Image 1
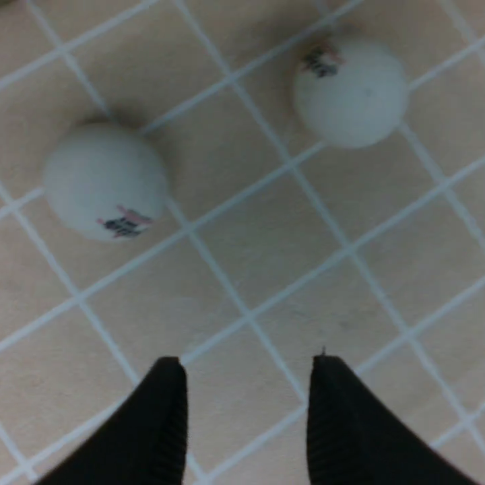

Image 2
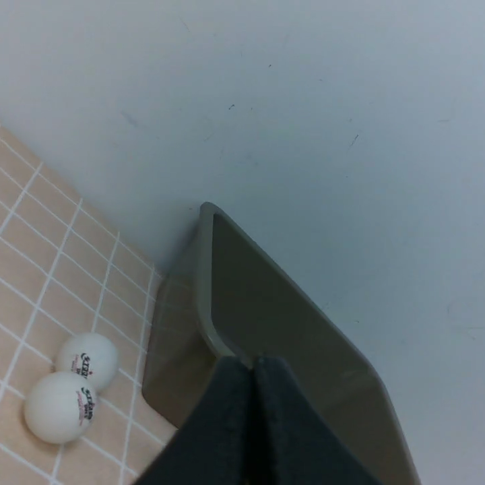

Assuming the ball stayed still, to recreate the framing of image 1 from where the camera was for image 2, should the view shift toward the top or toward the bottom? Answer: toward the bottom
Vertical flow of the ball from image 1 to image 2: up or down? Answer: down
